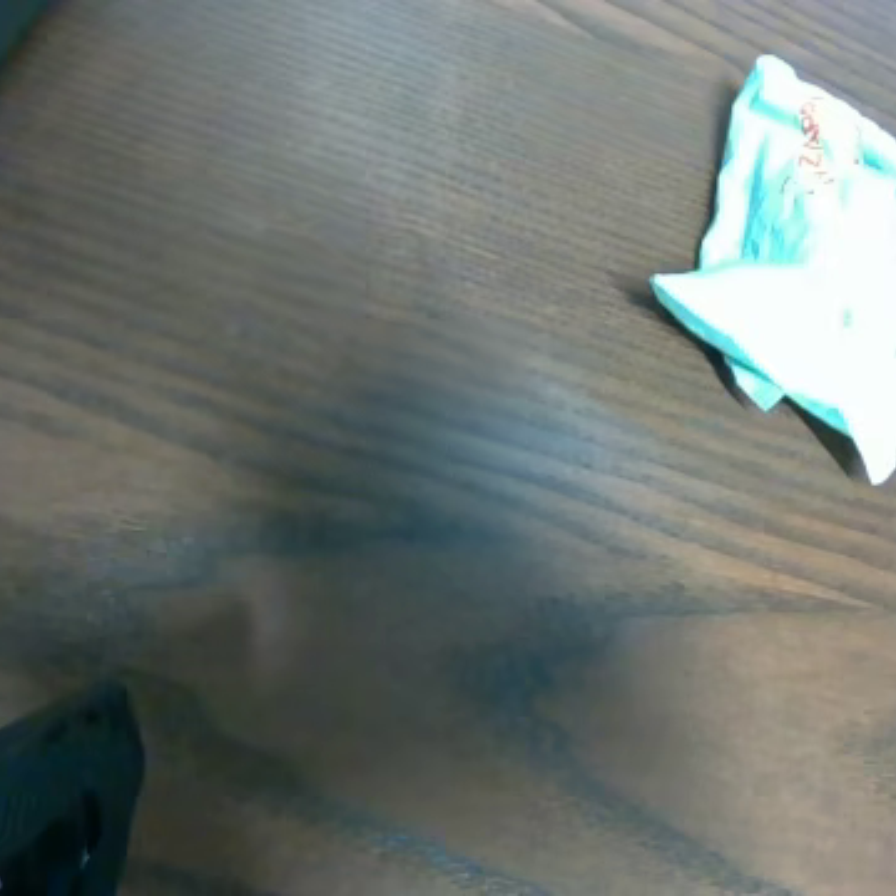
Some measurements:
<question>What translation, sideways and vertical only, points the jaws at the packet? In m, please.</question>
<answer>right 0.077, then up 0.021</answer>
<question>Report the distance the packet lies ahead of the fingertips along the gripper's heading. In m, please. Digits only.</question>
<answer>0.151</answer>
